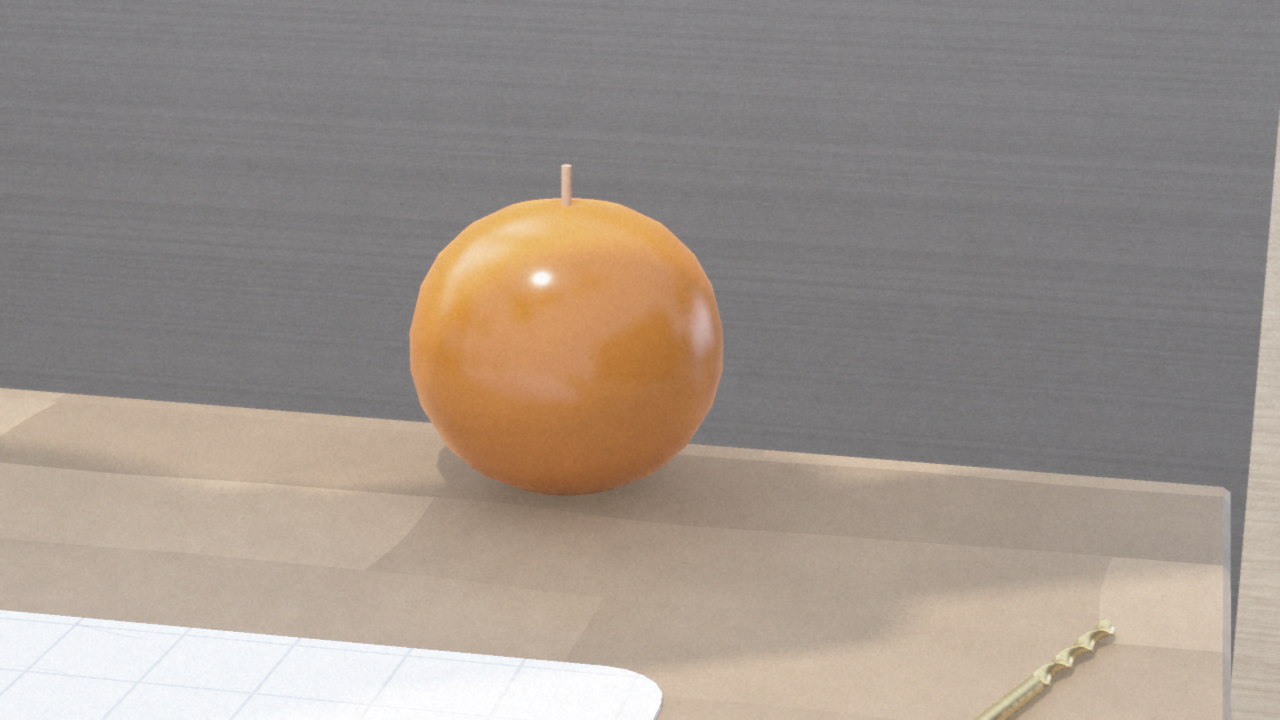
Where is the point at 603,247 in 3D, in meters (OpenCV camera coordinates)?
(-0.009, -0.028, 0.608)

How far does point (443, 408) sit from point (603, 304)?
50 millimetres

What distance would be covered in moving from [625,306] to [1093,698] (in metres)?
0.153

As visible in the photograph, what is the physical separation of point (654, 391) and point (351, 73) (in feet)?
0.921

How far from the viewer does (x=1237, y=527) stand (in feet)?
2.694

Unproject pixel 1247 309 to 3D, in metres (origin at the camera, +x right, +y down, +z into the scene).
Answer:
(0.197, -0.016, 0.799)

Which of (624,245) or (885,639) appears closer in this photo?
(885,639)

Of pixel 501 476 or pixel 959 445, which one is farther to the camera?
pixel 959 445

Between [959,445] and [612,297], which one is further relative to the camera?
[959,445]

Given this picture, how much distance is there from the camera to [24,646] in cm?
54.0

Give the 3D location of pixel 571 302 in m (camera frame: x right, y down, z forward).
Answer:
(-0.017, -0.014, 0.599)

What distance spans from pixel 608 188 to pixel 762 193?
0.053 metres

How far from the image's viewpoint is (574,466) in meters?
0.611

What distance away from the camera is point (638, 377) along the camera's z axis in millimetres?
603

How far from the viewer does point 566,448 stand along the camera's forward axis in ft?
1.990

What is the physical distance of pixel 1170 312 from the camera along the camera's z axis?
80.5cm

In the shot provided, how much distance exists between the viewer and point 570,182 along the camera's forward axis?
2.048ft

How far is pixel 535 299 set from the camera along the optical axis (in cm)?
60.0

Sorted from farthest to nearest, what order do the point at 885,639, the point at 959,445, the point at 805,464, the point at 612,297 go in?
the point at 959,445 → the point at 805,464 → the point at 612,297 → the point at 885,639

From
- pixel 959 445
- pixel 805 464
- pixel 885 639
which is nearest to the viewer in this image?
pixel 885 639

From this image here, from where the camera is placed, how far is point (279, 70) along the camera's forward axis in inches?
33.49

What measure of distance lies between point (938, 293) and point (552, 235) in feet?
0.799

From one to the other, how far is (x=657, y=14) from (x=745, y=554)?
0.270 m
